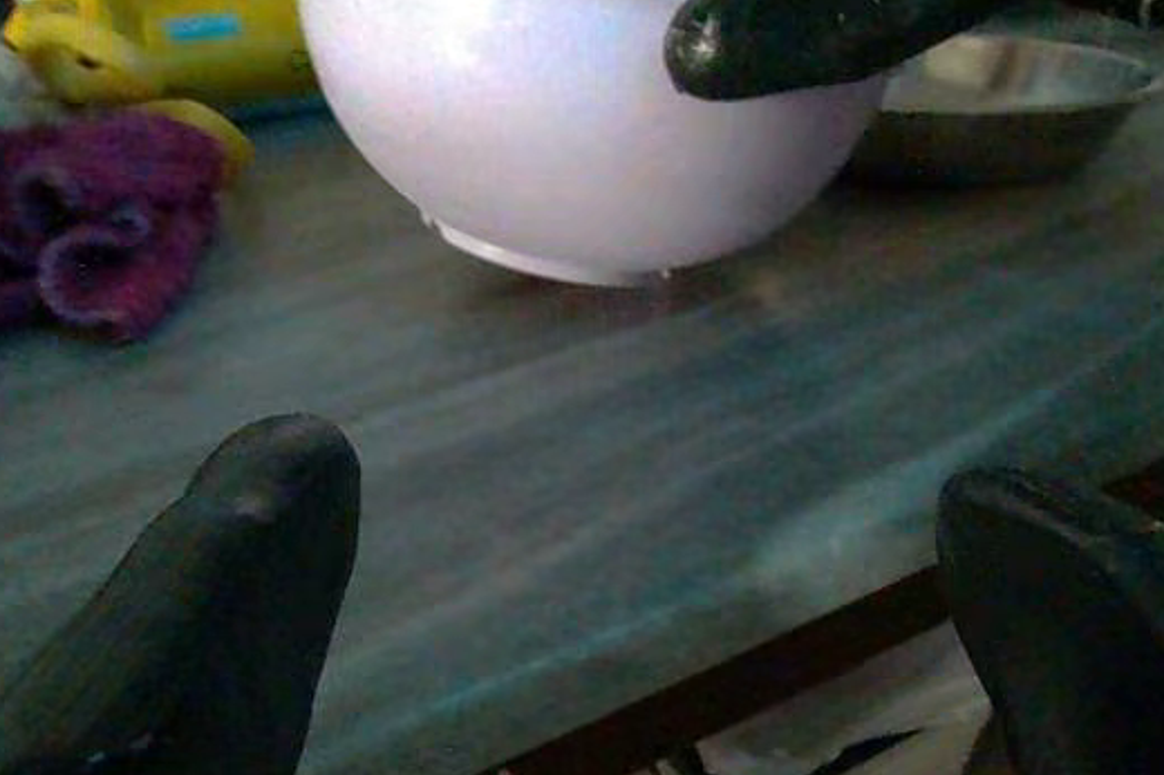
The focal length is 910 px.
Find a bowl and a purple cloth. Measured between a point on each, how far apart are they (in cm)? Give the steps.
Bowl: at (491, 72), depth ≈ 15.7 cm
Purple cloth: at (77, 225), depth ≈ 22.5 cm
Difference across the image ≈ 11.1 cm
Depth difference = 22.5 - 15.7 = 6.8 cm
Total distance = sqrt(difference across the image^2 + depth difference^2) = sqrt(11.1^2 + 6.8^2) = 13.0 cm
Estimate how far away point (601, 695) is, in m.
0.134
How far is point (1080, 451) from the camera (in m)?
0.171
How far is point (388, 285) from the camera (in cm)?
23.3
